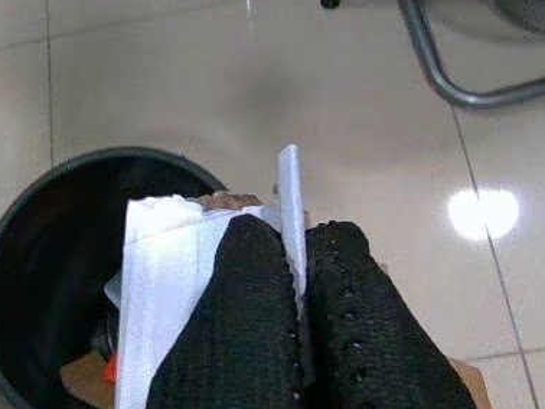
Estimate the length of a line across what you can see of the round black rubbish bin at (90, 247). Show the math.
Real span ≈ 23.4 cm
Opposite edges: (18, 408), (135, 148)
Apparent span = sqrt((135 - 18)^2 + (408 - 148)^2) = 285 px
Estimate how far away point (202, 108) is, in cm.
80.6
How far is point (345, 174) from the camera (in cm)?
74.9
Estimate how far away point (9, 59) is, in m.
0.860
